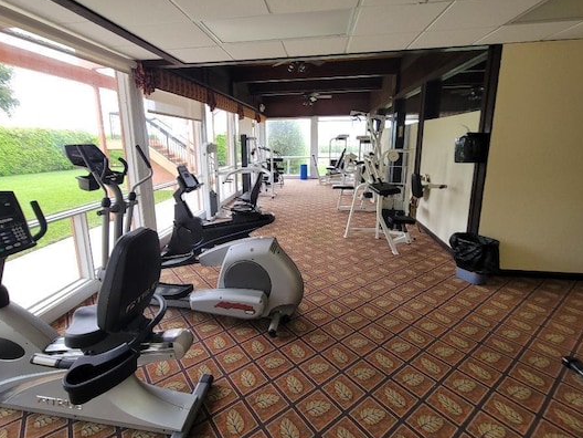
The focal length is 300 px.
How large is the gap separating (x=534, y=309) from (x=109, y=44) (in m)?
4.51

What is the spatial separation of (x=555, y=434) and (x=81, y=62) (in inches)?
170

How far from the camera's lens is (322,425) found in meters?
1.62

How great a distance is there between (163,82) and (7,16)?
1.71 meters

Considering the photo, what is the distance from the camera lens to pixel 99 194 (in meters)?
3.05

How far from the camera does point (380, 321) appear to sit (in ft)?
8.23

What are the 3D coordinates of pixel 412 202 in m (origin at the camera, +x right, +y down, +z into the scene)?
(1.94, -0.28, 5.01)

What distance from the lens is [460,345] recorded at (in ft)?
7.40

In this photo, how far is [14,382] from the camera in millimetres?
1530

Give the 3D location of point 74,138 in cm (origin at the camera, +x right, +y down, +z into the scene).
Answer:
(-208, -77, 266)

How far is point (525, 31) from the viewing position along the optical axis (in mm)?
2616

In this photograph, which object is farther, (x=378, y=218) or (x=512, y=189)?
(x=378, y=218)

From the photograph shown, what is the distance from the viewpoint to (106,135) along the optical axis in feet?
10.2

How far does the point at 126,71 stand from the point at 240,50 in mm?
1322

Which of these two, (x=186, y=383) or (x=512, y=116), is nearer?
(x=186, y=383)

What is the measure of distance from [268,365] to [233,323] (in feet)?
1.86

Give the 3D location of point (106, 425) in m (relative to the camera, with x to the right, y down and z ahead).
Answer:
(-0.97, 1.07, 1.56)

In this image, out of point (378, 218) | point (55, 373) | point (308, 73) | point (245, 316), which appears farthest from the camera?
point (308, 73)

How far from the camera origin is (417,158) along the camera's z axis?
4.93 meters

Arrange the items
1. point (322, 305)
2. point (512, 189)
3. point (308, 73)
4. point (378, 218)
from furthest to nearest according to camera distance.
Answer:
point (308, 73) → point (378, 218) → point (512, 189) → point (322, 305)

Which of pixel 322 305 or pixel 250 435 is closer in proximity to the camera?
pixel 250 435

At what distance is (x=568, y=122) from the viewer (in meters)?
2.99

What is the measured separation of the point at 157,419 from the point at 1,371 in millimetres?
899
